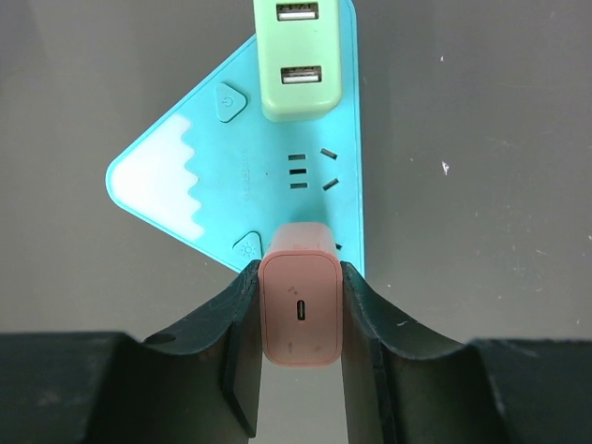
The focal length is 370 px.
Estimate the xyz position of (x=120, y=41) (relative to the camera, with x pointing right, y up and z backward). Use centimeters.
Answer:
(-9.7, 9.9, -20.1)

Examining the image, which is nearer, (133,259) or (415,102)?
(415,102)

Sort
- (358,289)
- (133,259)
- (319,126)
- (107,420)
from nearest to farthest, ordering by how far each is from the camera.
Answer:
1. (107,420)
2. (358,289)
3. (319,126)
4. (133,259)

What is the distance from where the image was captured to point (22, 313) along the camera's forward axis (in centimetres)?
26.0

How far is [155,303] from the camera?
0.772 ft

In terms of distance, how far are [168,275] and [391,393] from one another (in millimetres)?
193

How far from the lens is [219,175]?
14.8 cm

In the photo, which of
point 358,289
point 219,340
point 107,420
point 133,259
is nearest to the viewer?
point 107,420

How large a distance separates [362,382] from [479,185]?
0.132 meters

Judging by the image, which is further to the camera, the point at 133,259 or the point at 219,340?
the point at 133,259

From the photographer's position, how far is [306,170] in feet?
0.500

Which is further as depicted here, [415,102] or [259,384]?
[415,102]

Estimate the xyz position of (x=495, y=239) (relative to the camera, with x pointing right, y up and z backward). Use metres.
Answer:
(0.102, -0.009, -0.185)

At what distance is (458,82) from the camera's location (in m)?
0.172

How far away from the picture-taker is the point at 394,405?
6.0 cm

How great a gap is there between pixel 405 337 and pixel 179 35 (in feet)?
0.626

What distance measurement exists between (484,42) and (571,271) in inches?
4.74

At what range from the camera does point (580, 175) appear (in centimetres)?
17.1

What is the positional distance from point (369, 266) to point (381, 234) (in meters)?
0.019

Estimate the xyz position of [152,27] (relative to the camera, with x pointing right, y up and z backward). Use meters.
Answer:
(-0.077, 0.104, -0.195)

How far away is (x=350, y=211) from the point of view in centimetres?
16.0

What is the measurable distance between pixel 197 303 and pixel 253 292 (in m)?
0.131

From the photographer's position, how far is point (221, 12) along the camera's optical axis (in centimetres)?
18.7
